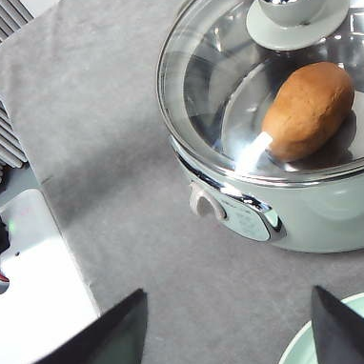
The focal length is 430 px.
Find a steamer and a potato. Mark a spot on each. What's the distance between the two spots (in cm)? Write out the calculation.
Steamer: pixel (334, 114), depth ≈ 34.7 cm
Potato: pixel (307, 109), depth ≈ 33.8 cm
Difference across the image ≈ 2.3 cm
Depth difference = 34.7 - 33.8 = 0.9 cm
Total distance = sqrt(difference across the image^2 + depth difference^2) = sqrt(2.3^2 + 0.9^2) = 2.5 cm
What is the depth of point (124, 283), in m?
0.433
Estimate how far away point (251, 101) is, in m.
0.431
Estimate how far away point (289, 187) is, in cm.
27.5
